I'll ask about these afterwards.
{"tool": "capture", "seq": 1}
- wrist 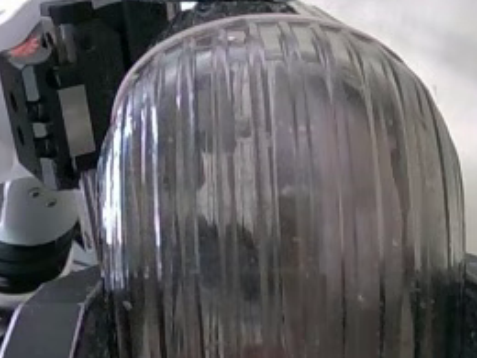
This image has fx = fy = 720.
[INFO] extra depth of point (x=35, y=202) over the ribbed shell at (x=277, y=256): 0.240 meters
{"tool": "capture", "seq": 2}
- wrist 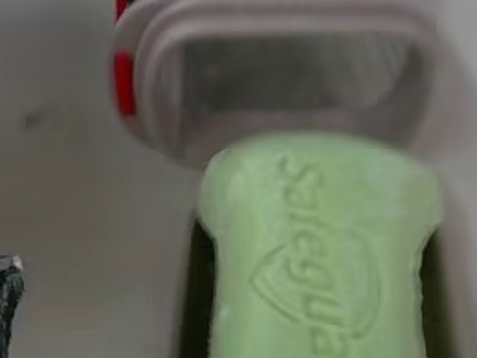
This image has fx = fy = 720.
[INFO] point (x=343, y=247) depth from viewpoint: 0.130 meters
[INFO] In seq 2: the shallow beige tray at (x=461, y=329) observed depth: 0.155 meters
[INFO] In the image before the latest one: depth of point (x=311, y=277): 0.077 meters
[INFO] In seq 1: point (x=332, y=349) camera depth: 0.078 meters
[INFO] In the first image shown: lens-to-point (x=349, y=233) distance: 0.078 meters
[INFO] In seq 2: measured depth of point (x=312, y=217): 0.134 meters
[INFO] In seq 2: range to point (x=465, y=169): 0.192 meters
